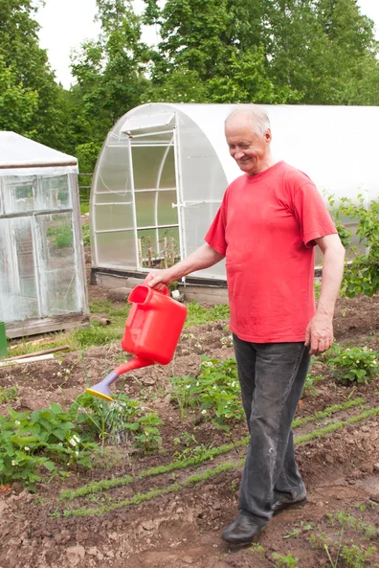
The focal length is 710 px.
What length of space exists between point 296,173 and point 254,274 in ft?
1.40

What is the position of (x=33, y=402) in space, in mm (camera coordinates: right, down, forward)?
(-993, 753, 4487)

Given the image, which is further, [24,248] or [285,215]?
[24,248]

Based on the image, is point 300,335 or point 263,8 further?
point 263,8

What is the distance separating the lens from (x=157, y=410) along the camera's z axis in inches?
173

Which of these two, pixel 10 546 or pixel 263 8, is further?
pixel 263 8

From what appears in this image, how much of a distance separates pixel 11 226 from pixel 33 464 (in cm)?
471

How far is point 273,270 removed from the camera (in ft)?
9.20

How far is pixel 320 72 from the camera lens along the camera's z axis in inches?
1026

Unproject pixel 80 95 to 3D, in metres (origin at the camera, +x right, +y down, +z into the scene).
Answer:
(-4.57, -7.93, 29.75)

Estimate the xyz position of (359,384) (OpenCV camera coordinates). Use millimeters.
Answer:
(1169, 691, 4869)

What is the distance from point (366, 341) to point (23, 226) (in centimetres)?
388

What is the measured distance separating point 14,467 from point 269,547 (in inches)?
49.2

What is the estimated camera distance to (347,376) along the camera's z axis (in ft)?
15.9

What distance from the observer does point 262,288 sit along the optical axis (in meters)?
2.83

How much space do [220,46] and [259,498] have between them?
779 inches

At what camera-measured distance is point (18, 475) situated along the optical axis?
3289 millimetres

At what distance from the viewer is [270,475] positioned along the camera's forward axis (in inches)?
111

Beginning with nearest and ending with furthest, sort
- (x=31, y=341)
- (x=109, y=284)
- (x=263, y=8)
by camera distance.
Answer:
(x=31, y=341), (x=109, y=284), (x=263, y=8)

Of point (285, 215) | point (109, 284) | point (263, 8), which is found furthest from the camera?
point (263, 8)

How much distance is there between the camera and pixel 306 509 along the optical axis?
10.4 feet

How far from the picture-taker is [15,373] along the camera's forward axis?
5.62 m

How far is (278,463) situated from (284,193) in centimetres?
110
